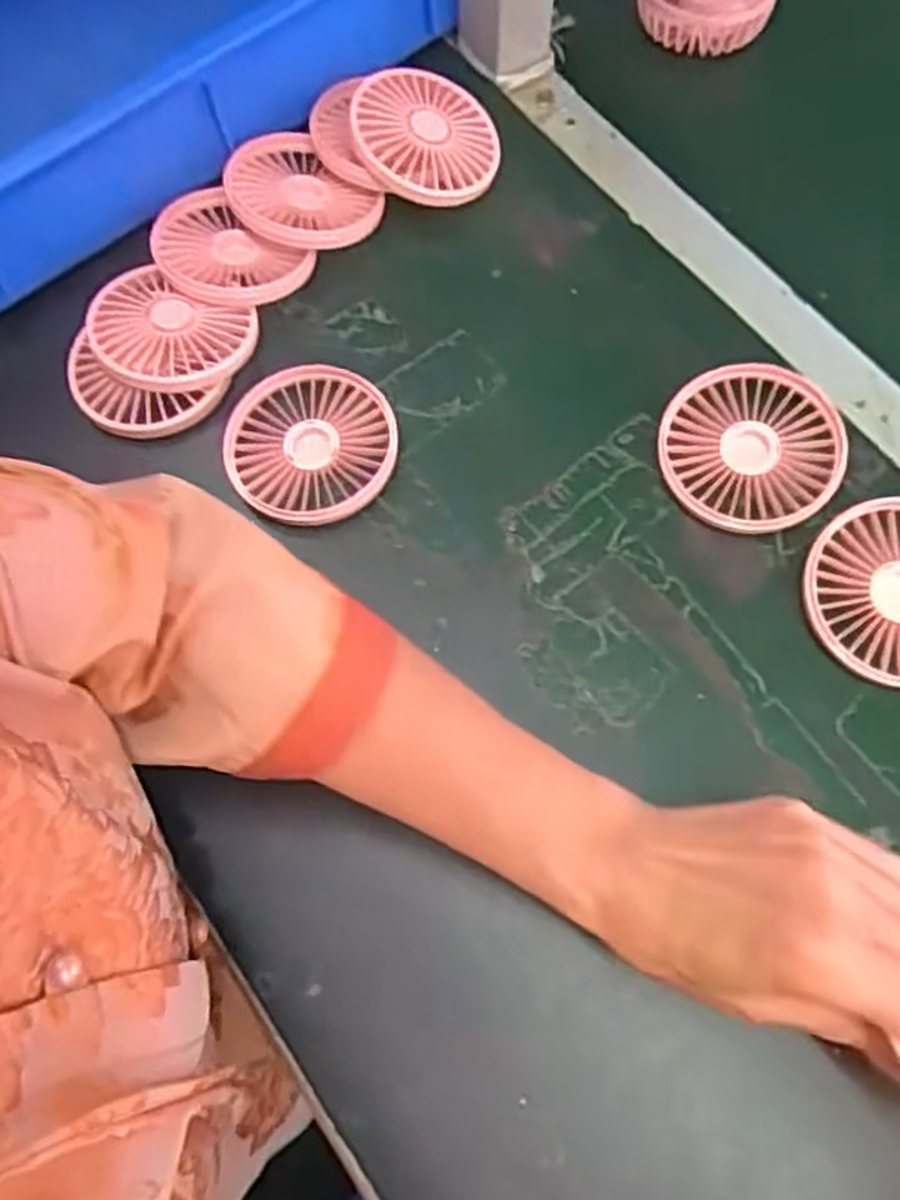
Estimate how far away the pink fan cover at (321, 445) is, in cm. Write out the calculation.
Edges: (222, 445), (399, 445)
Real span ≈ 9.3 cm
Span in the image = 399 − 222 = 177 px
Focal length ≈ 900 px
Depth = focal length × real span ÷ span in the image = 900 × 9.3 ÷ 177 = 47.3 cm
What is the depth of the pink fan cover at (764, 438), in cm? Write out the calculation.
Edges: (656, 447), (849, 447)
Real span ≈ 9.7 cm
Span in the image = 849 − 656 = 193 px
Depth = focal length × real span ÷ span in the image = 900 × 9.7 ÷ 193 = 45.2 cm
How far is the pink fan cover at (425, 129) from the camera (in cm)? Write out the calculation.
Edges: (351, 136), (498, 136)
Real span ≈ 8.4 cm
Span in the image = 498 − 351 = 147 px
Depth = focal length × real span ÷ span in the image = 900 × 8.4 ÷ 147 = 51.4 cm
